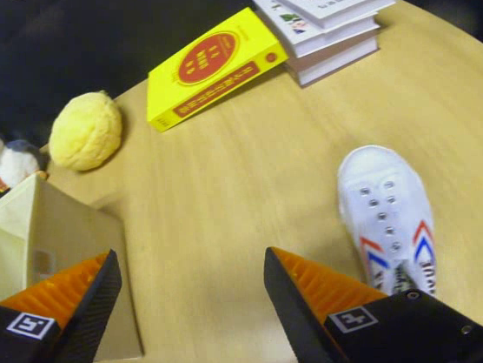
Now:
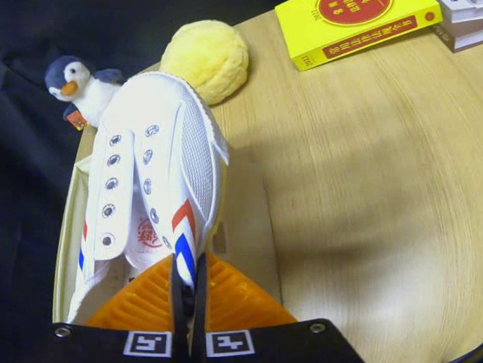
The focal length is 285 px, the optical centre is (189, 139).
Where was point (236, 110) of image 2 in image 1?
[112, 171]
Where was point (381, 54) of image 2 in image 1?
[231, 104]
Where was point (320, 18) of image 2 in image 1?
[176, 80]
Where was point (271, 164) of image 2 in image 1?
[128, 221]
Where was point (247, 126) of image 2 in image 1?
[116, 186]
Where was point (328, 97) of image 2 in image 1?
[178, 154]
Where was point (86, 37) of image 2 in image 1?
[7, 107]
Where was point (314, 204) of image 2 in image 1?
[156, 250]
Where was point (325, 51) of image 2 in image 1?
[176, 112]
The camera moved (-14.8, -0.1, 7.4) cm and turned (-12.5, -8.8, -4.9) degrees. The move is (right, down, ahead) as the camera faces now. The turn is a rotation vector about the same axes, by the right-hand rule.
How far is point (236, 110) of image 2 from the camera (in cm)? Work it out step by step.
Match in image 1: (112, 171)
Lens distortion: too large to triangulate
Depth ≈ 46.9 cm
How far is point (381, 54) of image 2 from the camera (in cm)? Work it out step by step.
Match in image 1: (231, 104)
Lens distortion: too large to triangulate
Depth ≈ 35.0 cm
